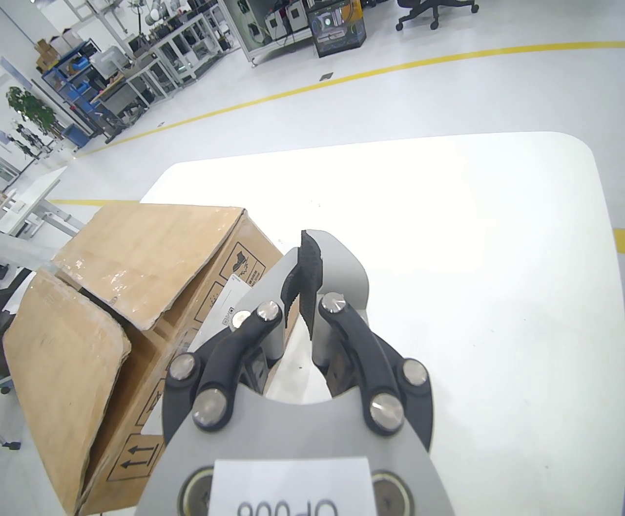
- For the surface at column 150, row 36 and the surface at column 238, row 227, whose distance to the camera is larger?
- the surface at column 150, row 36
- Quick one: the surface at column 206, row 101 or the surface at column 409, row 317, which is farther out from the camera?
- the surface at column 206, row 101
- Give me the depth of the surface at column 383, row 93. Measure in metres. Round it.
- 1.6 metres
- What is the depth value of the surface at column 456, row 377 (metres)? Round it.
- 0.2 metres
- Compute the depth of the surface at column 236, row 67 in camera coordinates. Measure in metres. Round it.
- 3.4 metres
